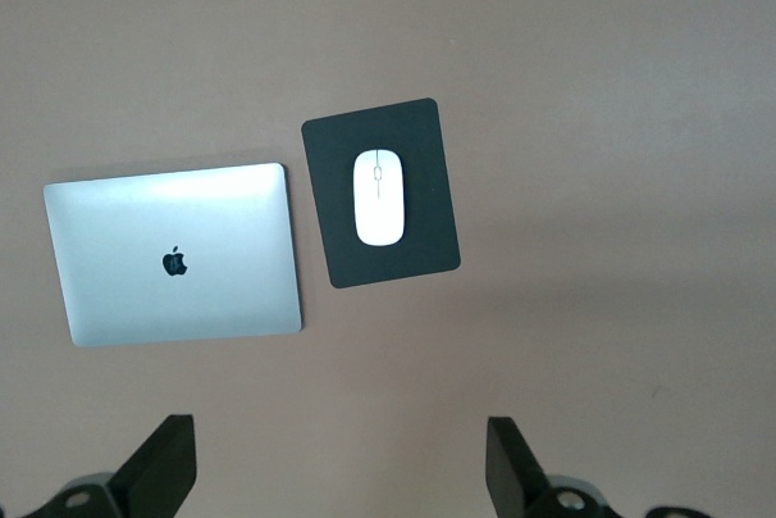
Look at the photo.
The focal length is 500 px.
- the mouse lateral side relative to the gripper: right
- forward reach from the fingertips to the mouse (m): 0.431
